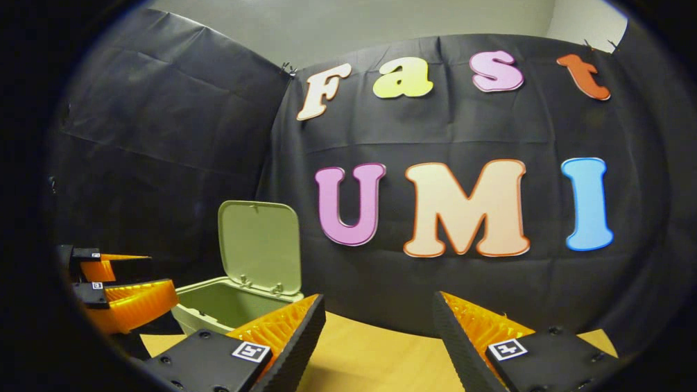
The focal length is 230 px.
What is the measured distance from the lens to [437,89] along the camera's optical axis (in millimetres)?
656

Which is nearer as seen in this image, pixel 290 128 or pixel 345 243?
pixel 345 243

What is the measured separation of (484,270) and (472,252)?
70 mm

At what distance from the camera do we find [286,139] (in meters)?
0.995

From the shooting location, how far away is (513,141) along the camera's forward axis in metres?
0.506

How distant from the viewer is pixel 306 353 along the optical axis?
0.096 m

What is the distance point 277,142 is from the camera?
102.4cm

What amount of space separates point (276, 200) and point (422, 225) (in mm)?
644

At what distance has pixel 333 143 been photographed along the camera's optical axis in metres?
0.843

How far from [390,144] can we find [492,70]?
0.517 meters

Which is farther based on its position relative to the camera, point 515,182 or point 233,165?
point 233,165

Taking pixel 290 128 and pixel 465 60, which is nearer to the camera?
pixel 465 60

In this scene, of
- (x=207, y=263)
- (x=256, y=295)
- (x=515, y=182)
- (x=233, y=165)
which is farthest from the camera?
(x=233, y=165)

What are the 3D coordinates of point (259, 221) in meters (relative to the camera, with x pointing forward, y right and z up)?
(0.413, -0.177, -0.057)

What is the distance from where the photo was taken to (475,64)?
592 millimetres

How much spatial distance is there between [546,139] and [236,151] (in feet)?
3.822

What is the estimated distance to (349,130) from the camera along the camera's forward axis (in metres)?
0.814

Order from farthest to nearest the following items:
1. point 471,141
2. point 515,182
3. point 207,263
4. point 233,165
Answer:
1. point 233,165
2. point 207,263
3. point 471,141
4. point 515,182

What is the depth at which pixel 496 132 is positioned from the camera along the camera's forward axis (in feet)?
1.763

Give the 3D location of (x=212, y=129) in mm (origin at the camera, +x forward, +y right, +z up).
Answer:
(756, -576, 305)

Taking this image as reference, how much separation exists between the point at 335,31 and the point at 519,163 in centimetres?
167.6

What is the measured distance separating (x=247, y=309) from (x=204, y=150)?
68.3 cm

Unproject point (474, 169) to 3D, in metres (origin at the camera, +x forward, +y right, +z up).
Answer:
(0.563, 0.362, 0.088)
